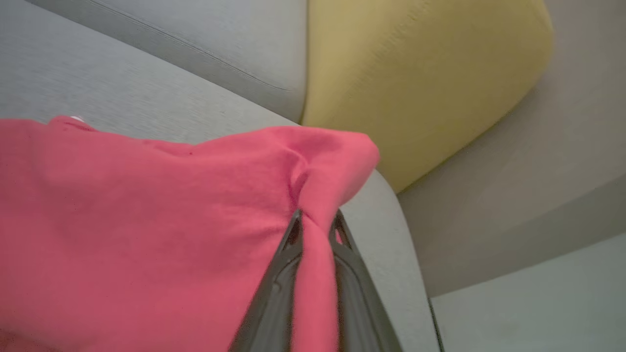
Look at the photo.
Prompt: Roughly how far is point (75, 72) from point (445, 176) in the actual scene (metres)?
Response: Roughly 0.623 metres in a straight line.

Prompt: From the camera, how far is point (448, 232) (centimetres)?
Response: That's 50.4 centimetres.

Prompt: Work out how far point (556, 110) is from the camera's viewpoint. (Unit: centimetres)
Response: It's about 40.3 centimetres away.

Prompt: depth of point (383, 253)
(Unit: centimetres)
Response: Its depth is about 30.2 centimetres.

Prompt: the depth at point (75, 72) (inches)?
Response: It's roughly 8.3 inches from the lens.

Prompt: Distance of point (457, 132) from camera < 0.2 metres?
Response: No

